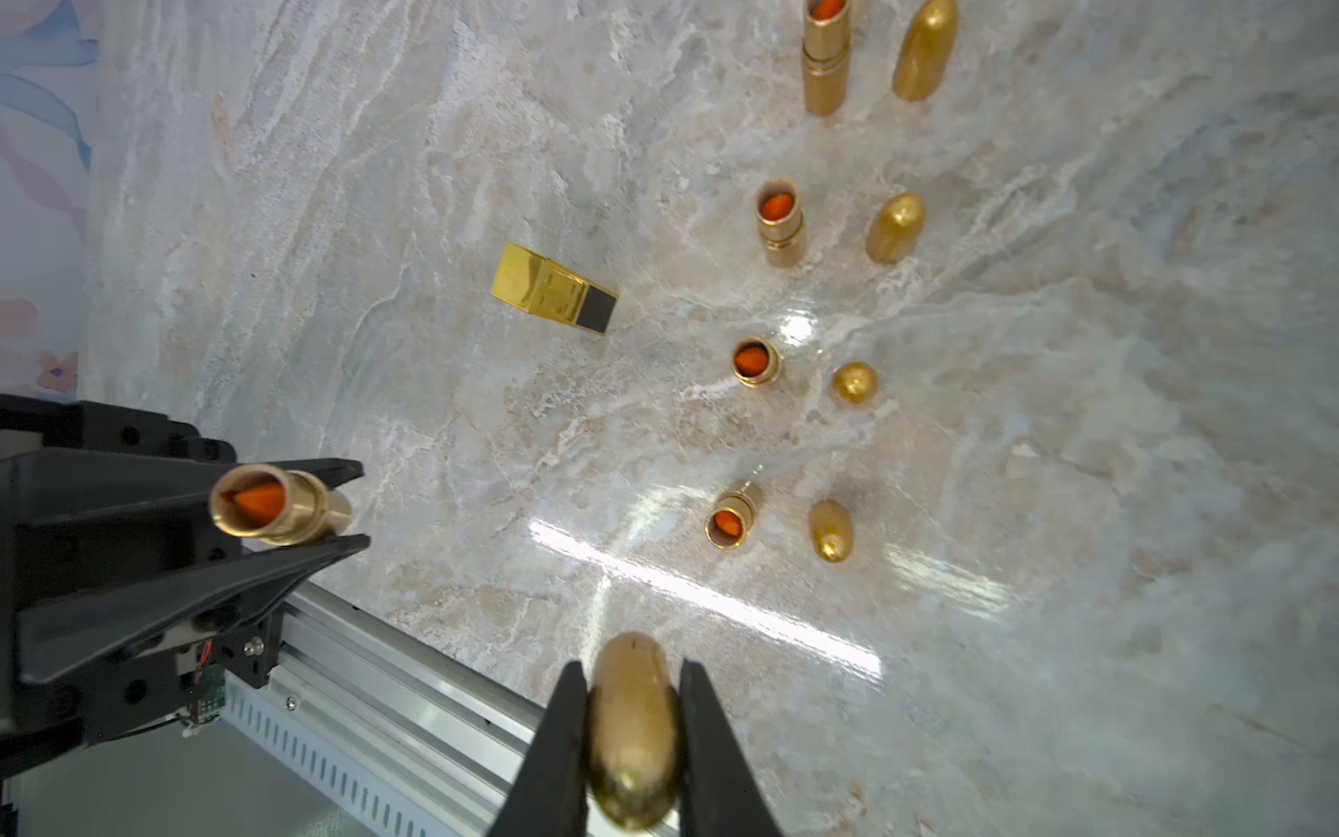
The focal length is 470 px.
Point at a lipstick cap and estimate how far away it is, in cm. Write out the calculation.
Position in the image: (631, 732)
Opposite edges: (588, 731), (678, 731)
Span in the image = 678 − 588 = 90 px
Physical span ≈ 1.4 cm
Depth = focal length × physical span / span in the image = 470 × 1.4 / 90 = 7.3 cm
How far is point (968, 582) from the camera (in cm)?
20.7
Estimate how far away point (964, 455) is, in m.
0.206
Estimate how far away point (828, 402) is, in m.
0.225
